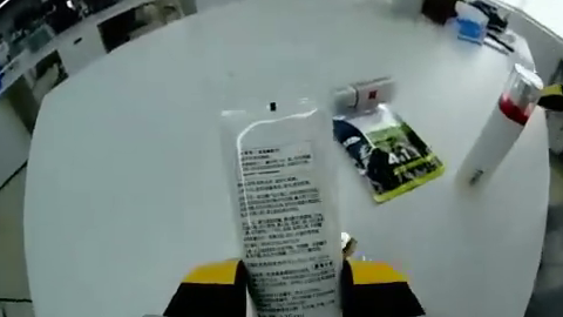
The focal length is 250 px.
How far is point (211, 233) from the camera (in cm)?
24.0
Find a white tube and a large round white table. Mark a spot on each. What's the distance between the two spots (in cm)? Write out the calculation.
White tube: pixel (283, 254), depth ~ 9.6 cm
Large round white table: pixel (133, 160), depth ~ 31.1 cm
Gap across the image ~ 22.4 cm
Depth gap = 31.1 - 9.6 = 21.5 cm
Total distance = sqrt(gap across the image**2 + depth gap**2) = sqrt(22.4**2 + 21.5**2) = 31.0 cm
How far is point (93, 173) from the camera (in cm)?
29.6
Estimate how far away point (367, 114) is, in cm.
35.1
